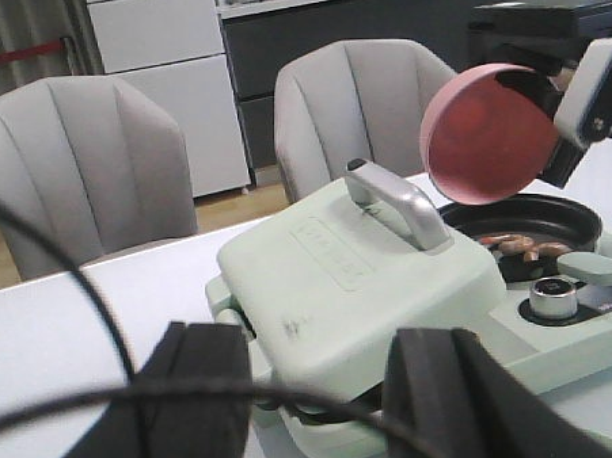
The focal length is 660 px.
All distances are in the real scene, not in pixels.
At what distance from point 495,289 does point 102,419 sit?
0.387 meters

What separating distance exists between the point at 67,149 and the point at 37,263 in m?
0.298

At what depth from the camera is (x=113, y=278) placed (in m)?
0.853

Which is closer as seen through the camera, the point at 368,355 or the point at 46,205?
the point at 368,355

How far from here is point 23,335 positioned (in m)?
0.746

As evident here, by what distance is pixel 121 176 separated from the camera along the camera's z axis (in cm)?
173.1

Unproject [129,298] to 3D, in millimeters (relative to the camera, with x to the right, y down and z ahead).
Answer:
(-206, 82, 787)

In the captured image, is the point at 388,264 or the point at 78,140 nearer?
the point at 388,264

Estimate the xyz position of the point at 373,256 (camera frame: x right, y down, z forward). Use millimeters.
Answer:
(50, 20, 489)

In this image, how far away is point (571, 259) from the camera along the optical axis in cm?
50.6

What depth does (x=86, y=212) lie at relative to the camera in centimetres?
171.9

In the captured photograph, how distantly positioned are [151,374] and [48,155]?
5.516 feet

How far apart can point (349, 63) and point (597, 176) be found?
0.726 meters

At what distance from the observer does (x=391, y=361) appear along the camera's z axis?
0.111 meters

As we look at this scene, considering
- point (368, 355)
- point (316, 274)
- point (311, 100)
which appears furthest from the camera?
point (311, 100)

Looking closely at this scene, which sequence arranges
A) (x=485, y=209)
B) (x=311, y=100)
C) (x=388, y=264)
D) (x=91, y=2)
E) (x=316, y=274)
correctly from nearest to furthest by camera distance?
(x=388, y=264) < (x=316, y=274) < (x=485, y=209) < (x=311, y=100) < (x=91, y=2)

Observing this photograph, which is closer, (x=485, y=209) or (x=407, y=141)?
(x=485, y=209)

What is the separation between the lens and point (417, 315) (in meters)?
0.423

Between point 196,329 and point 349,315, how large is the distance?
0.341 m

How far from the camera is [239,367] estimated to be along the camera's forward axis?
0.101m

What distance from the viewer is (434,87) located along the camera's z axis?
1452 mm

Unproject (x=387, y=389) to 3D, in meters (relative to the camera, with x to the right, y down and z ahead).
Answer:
(0.013, 0.026, 0.110)

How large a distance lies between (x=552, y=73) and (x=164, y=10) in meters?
2.832
